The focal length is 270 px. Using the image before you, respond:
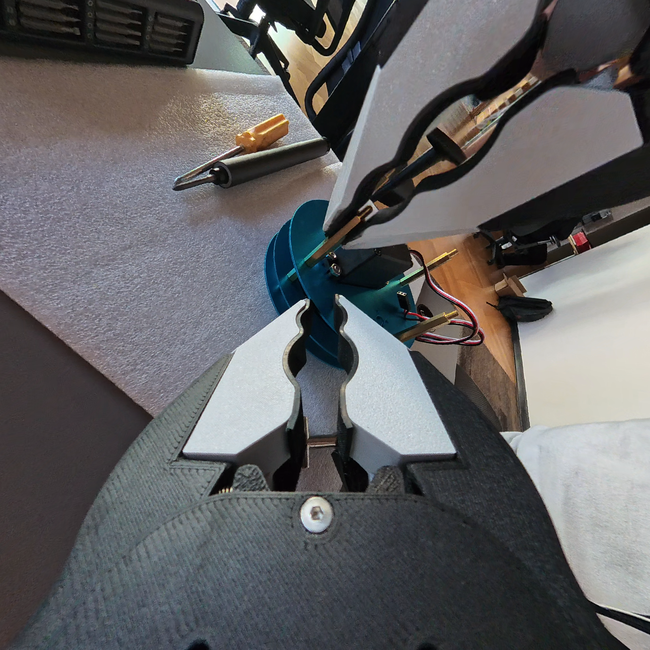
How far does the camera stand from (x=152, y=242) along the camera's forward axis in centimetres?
14.7

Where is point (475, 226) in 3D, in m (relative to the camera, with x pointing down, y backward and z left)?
(-0.035, -0.097, -0.053)

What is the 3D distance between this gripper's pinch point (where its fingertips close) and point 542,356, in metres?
3.208

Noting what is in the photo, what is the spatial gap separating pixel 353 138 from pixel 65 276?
0.134 m

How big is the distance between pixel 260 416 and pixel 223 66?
12.77 inches

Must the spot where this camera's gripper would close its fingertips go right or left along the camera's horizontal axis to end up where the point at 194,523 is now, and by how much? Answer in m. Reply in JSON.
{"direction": "left", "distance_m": 0.023}

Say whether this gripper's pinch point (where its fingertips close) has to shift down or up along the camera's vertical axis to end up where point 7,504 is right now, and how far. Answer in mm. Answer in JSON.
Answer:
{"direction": "down", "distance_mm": 72}

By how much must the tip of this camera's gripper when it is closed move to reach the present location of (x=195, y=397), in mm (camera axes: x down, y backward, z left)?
(35, 74, 37)

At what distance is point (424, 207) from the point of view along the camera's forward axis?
0.335ft

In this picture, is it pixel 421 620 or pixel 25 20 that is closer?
pixel 421 620

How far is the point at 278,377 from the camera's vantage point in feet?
0.280

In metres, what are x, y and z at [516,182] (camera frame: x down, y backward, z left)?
(-0.044, -0.085, -0.060)

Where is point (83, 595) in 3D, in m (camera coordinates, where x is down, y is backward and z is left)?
(0.044, -0.044, 0.039)

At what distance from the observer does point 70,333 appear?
11.2cm

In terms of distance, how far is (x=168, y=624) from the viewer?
0.127 feet

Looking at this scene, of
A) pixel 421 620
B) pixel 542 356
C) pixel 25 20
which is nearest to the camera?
pixel 421 620

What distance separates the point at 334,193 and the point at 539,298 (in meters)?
3.905

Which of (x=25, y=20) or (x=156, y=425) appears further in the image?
(x=25, y=20)

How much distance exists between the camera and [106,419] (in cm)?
11.1

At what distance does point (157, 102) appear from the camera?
0.601ft

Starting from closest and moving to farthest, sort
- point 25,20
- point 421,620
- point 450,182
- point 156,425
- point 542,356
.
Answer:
point 421,620, point 156,425, point 450,182, point 25,20, point 542,356

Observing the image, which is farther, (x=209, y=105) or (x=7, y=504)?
(x=209, y=105)

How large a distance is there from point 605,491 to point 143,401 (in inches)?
14.13

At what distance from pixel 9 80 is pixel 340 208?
6.82 inches

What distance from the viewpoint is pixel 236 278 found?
17.1 cm

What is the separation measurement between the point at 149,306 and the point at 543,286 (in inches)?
161.17

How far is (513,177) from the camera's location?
8.4 cm
